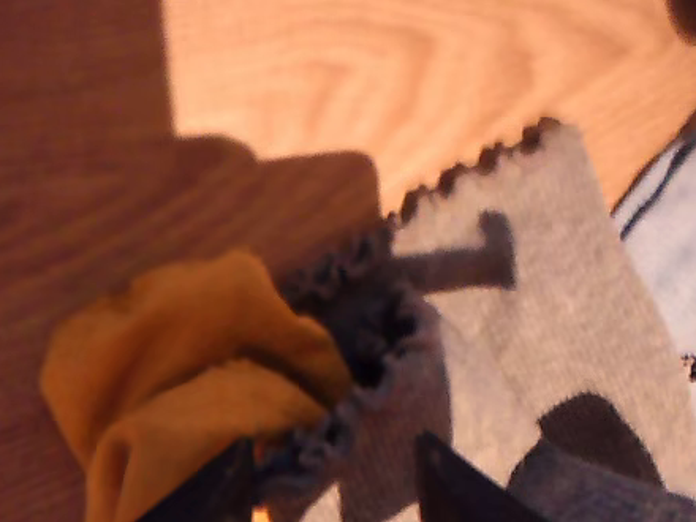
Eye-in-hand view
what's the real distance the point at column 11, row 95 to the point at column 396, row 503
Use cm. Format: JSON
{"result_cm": 12.3}
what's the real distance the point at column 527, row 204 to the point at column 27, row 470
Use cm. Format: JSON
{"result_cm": 14.3}
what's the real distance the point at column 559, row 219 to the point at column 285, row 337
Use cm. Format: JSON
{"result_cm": 8.8}
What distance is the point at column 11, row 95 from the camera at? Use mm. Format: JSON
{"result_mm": 161}
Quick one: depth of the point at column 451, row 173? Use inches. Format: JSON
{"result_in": 7.6}
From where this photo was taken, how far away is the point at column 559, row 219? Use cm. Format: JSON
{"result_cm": 19.6}
